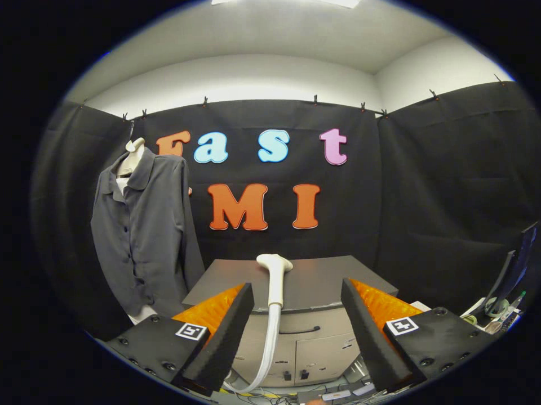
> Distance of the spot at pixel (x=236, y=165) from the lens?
~116.5 centimeters
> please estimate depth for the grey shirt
~46.1 centimeters
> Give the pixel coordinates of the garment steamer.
(x=275, y=281)
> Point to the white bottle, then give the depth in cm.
not in this picture
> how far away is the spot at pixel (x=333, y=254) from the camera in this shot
~123.5 centimeters
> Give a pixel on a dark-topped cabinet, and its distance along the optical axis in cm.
(x=319, y=281), 48.0 centimeters
